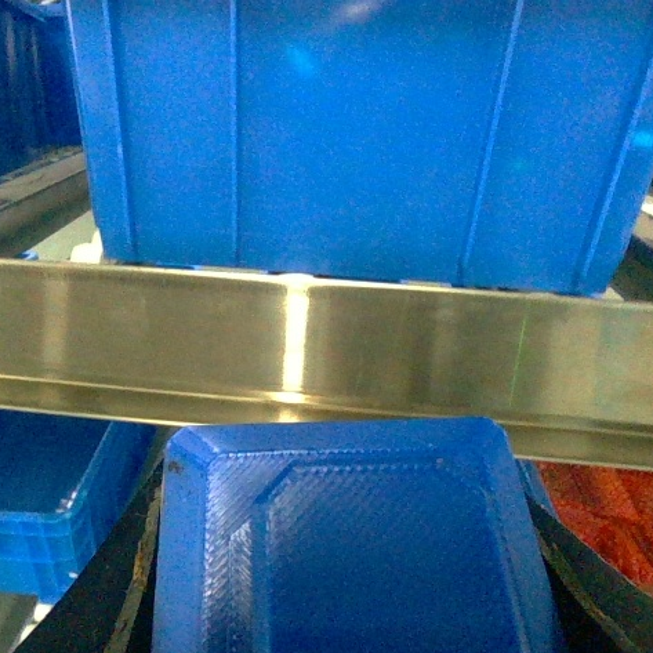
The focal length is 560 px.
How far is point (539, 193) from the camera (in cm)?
30.8
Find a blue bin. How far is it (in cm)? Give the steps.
Location: (319, 541)
Endpoints: (160, 540), (536, 540)
Apparent size = 536 - 160 = 376 px
True size ~ 4.7 cm
Depth = focal length * true size / apparent size = 560 * 4.7 / 376 = 7.0 cm
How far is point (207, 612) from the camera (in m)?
0.06
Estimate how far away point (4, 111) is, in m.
0.58
